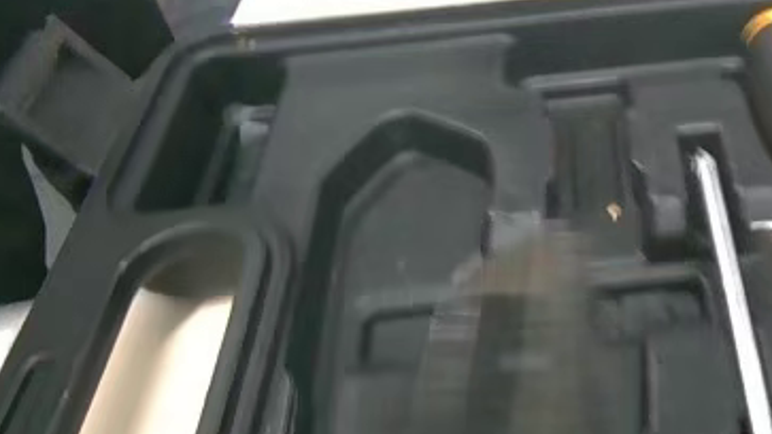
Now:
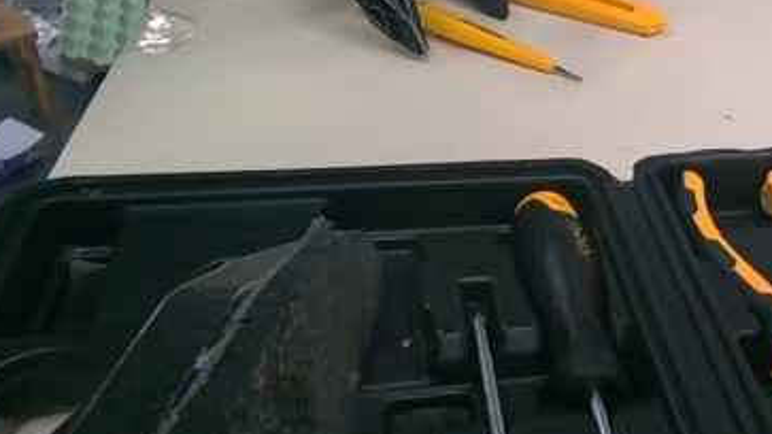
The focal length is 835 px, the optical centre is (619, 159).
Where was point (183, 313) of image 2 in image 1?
on the gripper
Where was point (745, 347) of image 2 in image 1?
out of view
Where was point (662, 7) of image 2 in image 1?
out of view
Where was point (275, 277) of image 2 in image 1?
on the gripper
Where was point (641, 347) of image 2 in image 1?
out of view
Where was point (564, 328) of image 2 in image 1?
out of view
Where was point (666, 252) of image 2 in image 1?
out of view
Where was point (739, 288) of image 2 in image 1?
out of view
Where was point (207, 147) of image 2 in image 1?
out of view
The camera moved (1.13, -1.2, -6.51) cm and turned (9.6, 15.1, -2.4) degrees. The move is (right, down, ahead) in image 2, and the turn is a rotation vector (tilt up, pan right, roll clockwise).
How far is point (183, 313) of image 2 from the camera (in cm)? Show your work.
Match in image 1: it moves with the camera, so can't triangulate
Depth: about 6.7 cm
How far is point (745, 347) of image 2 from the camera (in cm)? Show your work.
Match in image 1: out of view, so can't triangulate
Depth: about 24.7 cm
